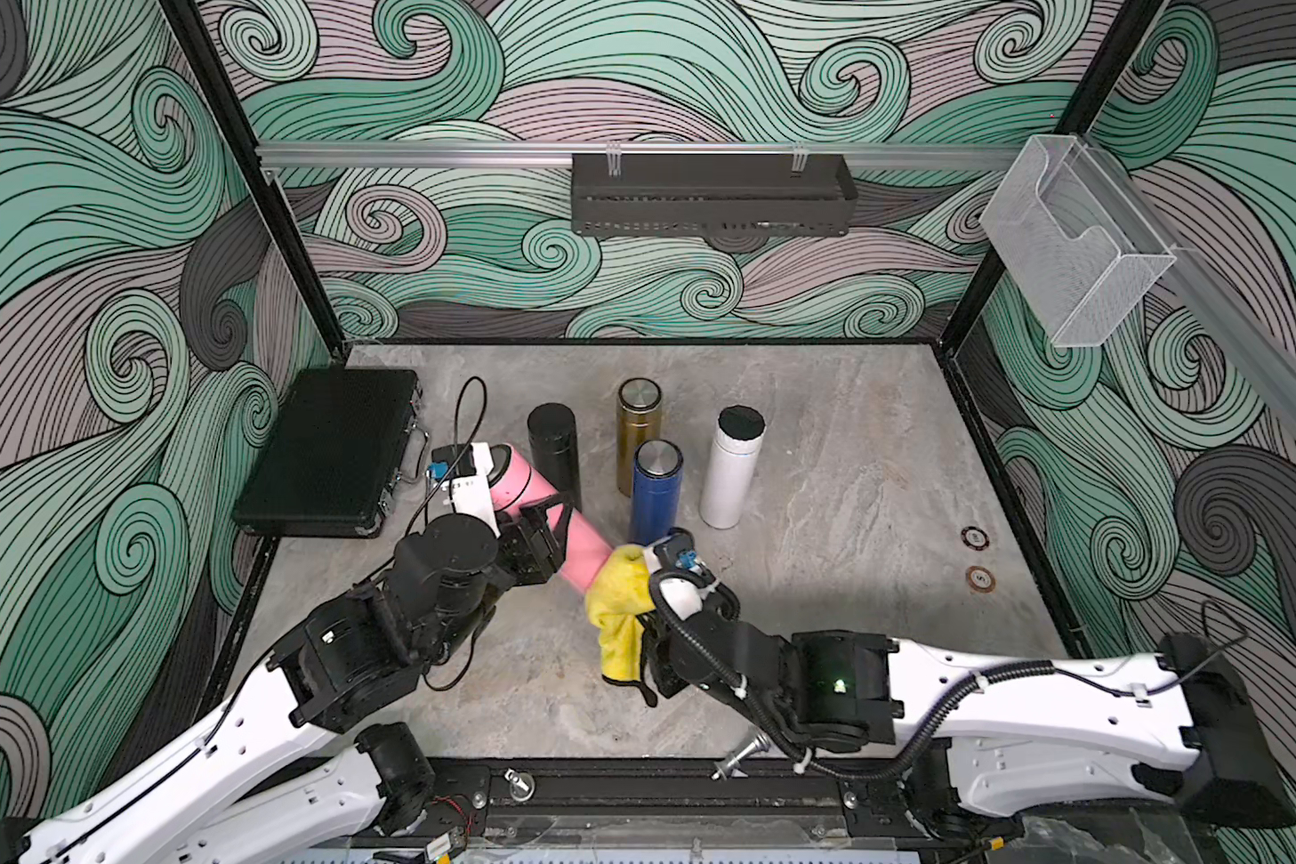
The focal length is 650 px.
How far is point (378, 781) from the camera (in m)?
0.63
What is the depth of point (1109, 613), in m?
0.89
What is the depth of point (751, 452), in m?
0.84
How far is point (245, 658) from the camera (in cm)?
86.4
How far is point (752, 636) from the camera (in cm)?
50.4
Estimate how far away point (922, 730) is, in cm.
46.0
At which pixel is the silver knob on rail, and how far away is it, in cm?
(522, 788), 72.5 cm
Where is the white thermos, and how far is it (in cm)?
(740, 432), 83.0 cm
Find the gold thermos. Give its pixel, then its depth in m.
(639, 403), 0.866 m
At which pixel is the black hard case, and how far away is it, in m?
(328, 421), 1.053 m
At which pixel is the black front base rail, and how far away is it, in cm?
(564, 792), 76.1 cm
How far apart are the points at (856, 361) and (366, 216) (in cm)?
90.8
